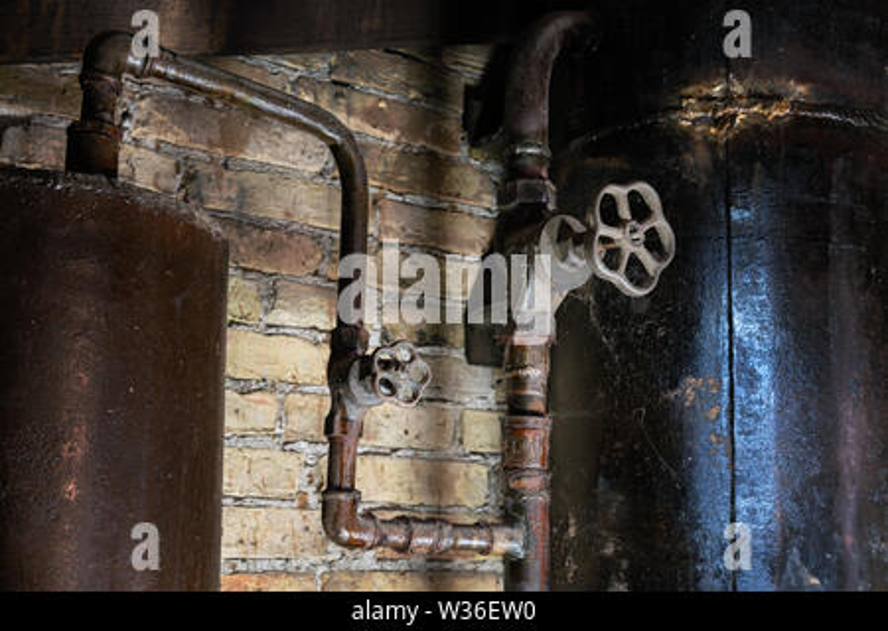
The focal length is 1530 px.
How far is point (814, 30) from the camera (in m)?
2.349
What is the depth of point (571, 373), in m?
2.440
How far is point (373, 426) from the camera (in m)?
2.541
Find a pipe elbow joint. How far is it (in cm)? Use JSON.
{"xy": [113, 56], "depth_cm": 212.6}
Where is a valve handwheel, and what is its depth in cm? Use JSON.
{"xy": [630, 239], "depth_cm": 222.4}
